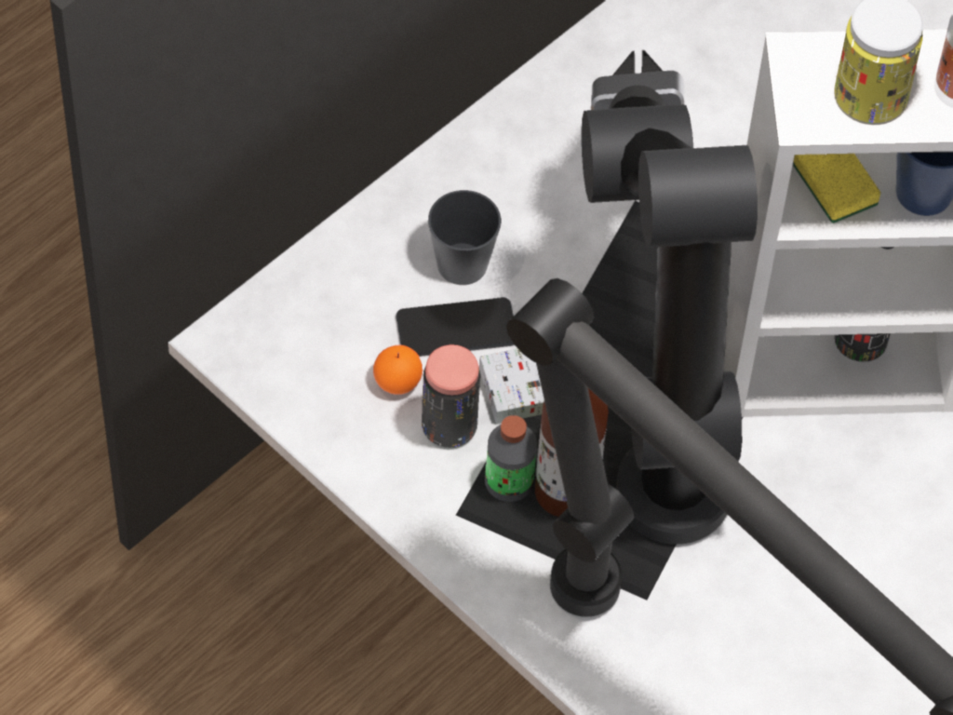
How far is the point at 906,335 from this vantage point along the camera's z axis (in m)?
4.00

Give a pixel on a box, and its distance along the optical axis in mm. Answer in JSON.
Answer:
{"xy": [511, 384], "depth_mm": 3927}

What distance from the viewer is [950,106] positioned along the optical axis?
350.0cm

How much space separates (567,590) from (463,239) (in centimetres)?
52.5

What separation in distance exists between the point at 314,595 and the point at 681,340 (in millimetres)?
1123

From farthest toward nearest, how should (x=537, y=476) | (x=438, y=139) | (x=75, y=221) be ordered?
1. (x=75, y=221)
2. (x=438, y=139)
3. (x=537, y=476)

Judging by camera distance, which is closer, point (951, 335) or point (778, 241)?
point (778, 241)

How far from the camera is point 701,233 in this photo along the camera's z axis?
11.487ft

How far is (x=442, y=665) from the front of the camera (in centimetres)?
452.1

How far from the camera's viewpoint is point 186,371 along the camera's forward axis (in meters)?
4.37

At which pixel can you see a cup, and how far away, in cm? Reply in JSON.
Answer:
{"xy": [463, 235], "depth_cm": 405.5}

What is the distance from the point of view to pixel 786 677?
376.2 cm

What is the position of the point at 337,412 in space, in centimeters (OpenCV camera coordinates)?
(-17.0, 6.7, 393.4)

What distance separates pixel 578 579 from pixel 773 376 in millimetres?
397

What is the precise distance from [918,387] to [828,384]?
110 mm

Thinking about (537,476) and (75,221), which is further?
(75,221)

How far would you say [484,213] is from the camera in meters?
4.01

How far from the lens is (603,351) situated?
11.157 feet

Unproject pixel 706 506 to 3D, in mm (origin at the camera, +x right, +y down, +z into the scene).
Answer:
(274, 178, 3839)
